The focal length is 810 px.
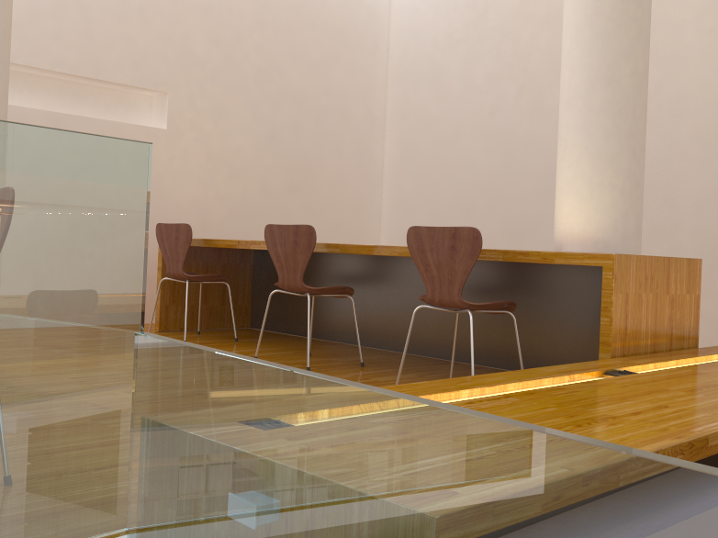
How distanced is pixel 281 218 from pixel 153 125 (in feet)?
4.12

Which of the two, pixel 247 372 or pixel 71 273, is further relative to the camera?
pixel 71 273

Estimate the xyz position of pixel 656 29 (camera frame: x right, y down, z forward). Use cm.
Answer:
(203, -163, 551)

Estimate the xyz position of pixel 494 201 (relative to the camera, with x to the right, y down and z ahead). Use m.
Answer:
(1.08, -0.54, 6.45)

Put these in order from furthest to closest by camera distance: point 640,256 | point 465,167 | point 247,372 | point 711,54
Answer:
point 465,167, point 711,54, point 640,256, point 247,372

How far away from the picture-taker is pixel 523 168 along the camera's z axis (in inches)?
247

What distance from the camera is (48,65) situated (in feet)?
16.9

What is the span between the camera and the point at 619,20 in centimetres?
389

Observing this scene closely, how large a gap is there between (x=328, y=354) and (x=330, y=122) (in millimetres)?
2933

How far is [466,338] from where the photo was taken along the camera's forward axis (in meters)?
4.36

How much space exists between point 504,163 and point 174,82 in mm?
2586

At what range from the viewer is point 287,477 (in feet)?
3.94

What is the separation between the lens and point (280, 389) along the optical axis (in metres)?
1.22

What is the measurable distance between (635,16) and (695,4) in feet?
5.73

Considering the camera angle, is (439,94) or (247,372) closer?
(247,372)

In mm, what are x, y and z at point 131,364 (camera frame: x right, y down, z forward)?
(-446, 188, 1606)

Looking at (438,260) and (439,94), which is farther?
(439,94)

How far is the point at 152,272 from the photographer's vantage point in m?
5.75

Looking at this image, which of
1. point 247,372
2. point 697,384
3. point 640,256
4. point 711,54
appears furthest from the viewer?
point 711,54

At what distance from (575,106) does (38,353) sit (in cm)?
315

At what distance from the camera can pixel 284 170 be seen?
6533mm

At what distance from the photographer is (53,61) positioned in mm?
5175

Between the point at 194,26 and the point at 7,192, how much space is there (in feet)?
15.8
